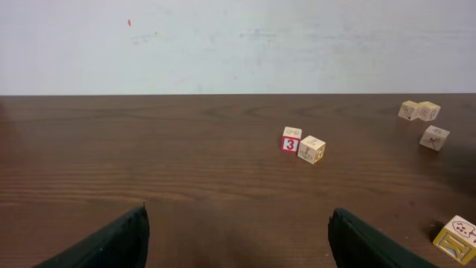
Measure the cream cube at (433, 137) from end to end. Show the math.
True span ≈ 3.8 cm
Edge pixels: (429, 147), (439, 128)
Span in the image = sqrt((439 - 429)^2 + (147 - 128)^2) = 21 px
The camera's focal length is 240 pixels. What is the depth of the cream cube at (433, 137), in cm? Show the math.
Distance = focal length * true span / span in the image = 240 * 3.8 / 21 = 43.4 cm
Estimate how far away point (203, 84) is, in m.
0.602
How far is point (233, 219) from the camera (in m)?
0.294
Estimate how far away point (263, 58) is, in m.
0.570
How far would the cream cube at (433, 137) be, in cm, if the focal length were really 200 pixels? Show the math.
Distance = focal length * true span / span in the image = 200 * 3.8 / 21 = 36.2 cm
